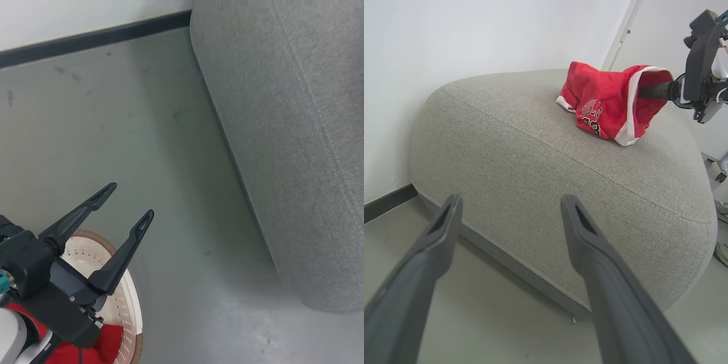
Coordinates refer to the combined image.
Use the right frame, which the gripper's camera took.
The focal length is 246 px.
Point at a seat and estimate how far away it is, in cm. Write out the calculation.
Pixel: (541, 152)
Edges: (443, 86), (705, 269)
Apparent size = sqrt((705 - 443)^2 + (269 - 86)^2) = 320 px
Physical size: about 52.1 cm
Depth = focal length * physical size / apparent size = 246 * 52.1 / 320 = 40.1 cm
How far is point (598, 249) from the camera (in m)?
0.095
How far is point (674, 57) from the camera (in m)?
1.374
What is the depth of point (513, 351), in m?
0.447
